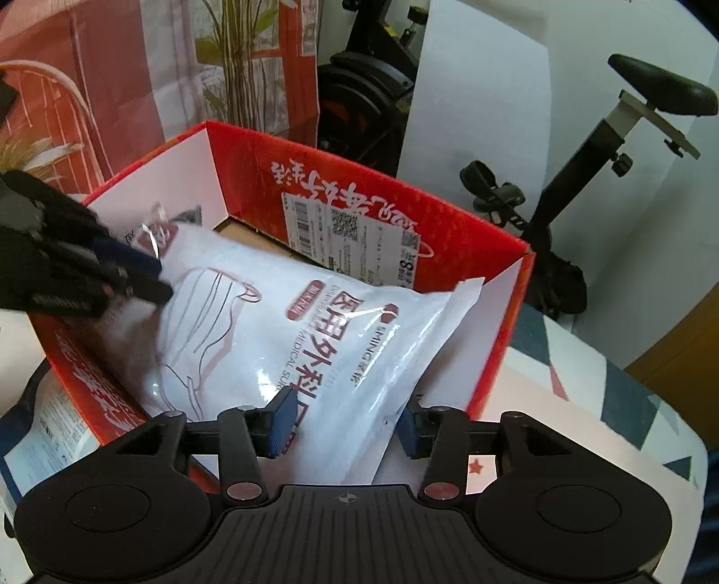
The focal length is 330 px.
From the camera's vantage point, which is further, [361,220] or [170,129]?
[170,129]

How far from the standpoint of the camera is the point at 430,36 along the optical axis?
19.92 inches

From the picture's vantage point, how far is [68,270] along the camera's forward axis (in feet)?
0.414

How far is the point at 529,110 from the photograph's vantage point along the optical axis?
22.53 inches

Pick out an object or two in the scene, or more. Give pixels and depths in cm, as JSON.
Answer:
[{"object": "patterned tablecloth", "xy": [598, 404], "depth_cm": 26.5}, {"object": "exercise bike", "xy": [571, 175], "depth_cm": 55.3}, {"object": "open red cardboard box", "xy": [477, 252], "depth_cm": 21.2}, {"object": "red printed bag", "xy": [113, 90], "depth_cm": 33.4}]

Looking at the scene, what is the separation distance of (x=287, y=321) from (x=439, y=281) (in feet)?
0.436

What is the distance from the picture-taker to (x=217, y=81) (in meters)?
0.480

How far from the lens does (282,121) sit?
66.0 centimetres

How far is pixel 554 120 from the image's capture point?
0.670 meters

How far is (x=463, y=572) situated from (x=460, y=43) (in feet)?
2.689

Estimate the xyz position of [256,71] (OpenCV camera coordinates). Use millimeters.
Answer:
(-172, -480, 521)

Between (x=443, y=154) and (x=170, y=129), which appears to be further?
(x=443, y=154)

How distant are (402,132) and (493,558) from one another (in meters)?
0.839

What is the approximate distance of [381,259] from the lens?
0.270 metres

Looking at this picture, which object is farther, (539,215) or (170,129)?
(539,215)

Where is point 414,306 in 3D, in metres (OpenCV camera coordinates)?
(0.033, -0.004, 0.157)

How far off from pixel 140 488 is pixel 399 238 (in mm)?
228

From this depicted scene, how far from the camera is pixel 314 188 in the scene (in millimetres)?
258
